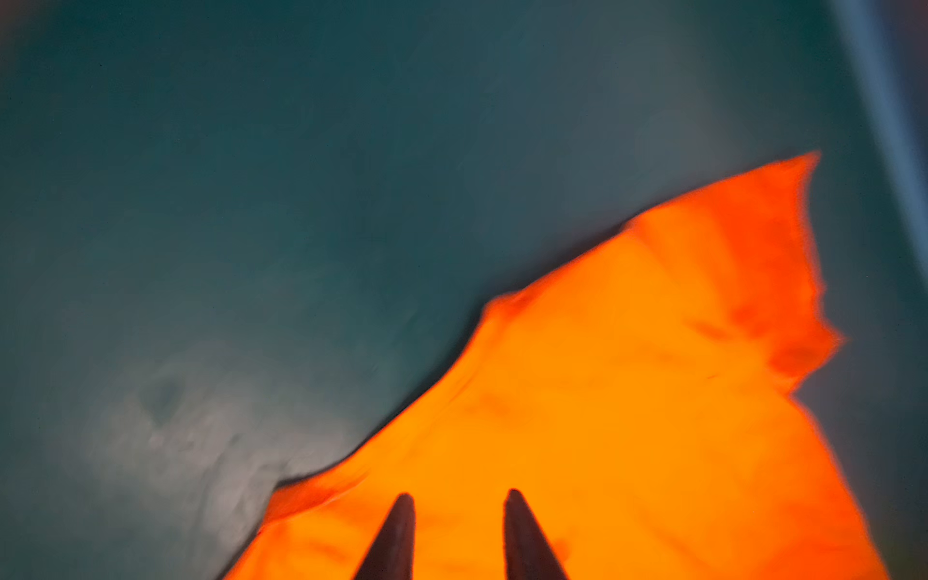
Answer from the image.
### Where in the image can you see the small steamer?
not in this picture

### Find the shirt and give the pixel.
[627, 401]

